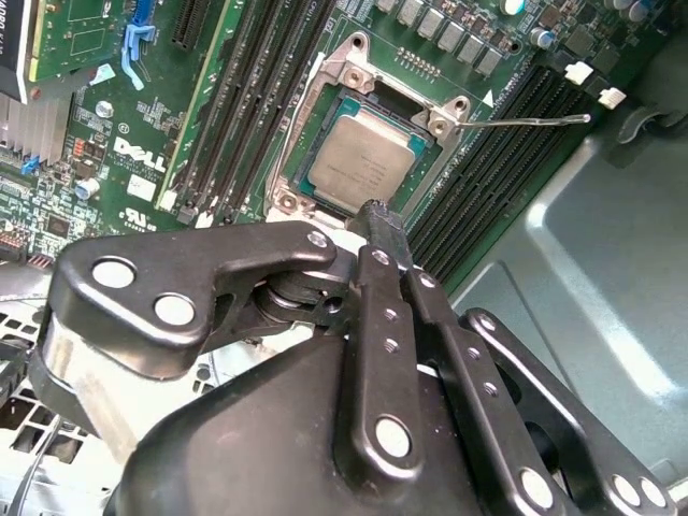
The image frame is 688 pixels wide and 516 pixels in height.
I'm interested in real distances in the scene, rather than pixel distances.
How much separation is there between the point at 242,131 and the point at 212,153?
1.9cm

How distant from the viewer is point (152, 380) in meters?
0.070

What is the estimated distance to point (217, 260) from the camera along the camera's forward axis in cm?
8.7

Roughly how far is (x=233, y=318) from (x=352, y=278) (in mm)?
32

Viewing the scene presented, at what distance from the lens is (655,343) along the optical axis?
0.468 ft

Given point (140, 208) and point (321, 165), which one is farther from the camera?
point (140, 208)

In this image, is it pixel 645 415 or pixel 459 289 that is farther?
pixel 459 289

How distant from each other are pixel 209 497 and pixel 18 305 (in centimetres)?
31.1

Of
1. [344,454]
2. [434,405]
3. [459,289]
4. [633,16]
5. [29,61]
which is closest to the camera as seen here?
[344,454]

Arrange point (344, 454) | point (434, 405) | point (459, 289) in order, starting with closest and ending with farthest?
point (344, 454) < point (434, 405) < point (459, 289)

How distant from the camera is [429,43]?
0.611 feet

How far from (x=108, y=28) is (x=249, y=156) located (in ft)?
0.256

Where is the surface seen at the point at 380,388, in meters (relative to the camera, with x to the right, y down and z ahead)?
(0.006, 0.023, 0.072)

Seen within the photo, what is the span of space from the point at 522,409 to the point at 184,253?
91 mm

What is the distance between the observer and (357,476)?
0.196ft

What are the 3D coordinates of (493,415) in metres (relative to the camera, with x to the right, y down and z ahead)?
(0.029, 0.030, 0.080)

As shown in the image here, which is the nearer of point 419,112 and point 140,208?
point 419,112

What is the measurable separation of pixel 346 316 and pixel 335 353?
1.8cm

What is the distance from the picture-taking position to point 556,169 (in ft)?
0.720

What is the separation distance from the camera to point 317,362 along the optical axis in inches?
3.16

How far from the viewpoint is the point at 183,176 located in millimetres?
213

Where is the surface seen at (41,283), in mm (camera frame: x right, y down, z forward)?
(-198, 19, 276)

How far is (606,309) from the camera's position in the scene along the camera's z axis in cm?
16.4
